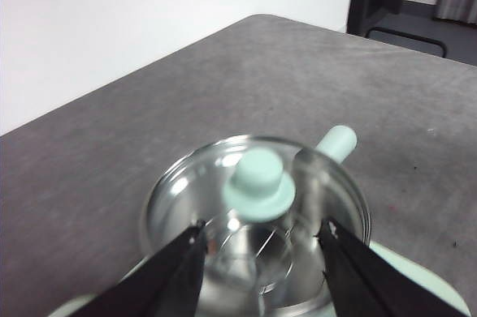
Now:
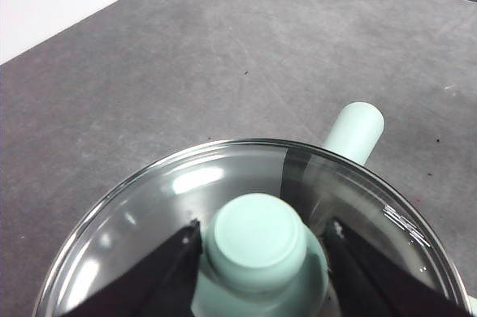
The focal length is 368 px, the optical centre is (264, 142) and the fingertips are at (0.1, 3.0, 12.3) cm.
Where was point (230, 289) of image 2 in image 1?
[244, 190]
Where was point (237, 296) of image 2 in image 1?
[248, 195]
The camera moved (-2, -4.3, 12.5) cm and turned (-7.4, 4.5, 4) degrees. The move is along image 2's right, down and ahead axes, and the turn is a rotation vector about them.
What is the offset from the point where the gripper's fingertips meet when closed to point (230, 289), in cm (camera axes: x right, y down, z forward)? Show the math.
Match in image 1: (244, 190)
Lens distortion: small
Corrected for the turn = (244, 190) rotated by (7.4, -4.5, -4) degrees = (217, 145)
Disparity in y = 145 - 289 = -144 px
Pixels from centre = 145 - 142 = 3 px
Depth = (focal length * move down - pixels from centre * move ahead) / disparity = (368 * (-4.3) - 3 * 12.5) / (-144) = (-1582.4 - 37.5) / (-144) = -1619.9 / (-144) = 11.2 cm
Right of the camera = (x - centre x) * depth / focal length = (230 - 264) * 11.2 / 368 = -1.0 cm
Down from the camera = (y - centre y) * depth / focal length = (289 - 142) * 11.2 / 368 = 4.5 cm
From the fingertips = (right, down, depth) - fingertips = (-1.0, 4.5, 11.2) - (0.1, 3.0, 12.3) = (-1.1, 1.5, -1.1) cm
Would closing now pinch that exact spot? maybe
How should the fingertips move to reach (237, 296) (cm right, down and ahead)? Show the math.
Match in image 1: (248, 195)
Lens distortion: small
Corrected for the turn = (248, 195) rotated by (7.4, -4.5, -4) degrees = (221, 149)
Disparity in y = 149 - 296 = -147 px
Pixels from centre = 149 - 142 = 7 px
Depth = (focal length * move down - pixels from centre * move ahead) / disparity = (368 * (-4.3) - 7 * 12.5) / (-147) = (-1582.4 - 87.5) / (-147) = -1669.9 / (-147) = 11.4 cm
Right of the camera = (x - centre x) * depth / focal length = (237 - 264) * 11.4 / 368 = -0.8 cm
Down from the camera = (y - centre y) * depth / focal length = (296 - 142) * 11.4 / 368 = 4.8 cm
From the fingertips = (right, down, depth) - fingertips = (-0.8, 4.8, 11.4) - (0.1, 3.0, 12.3) = (-0.9, 1.8, -0.9) cm
Would closing now pinch that exact spot? maybe
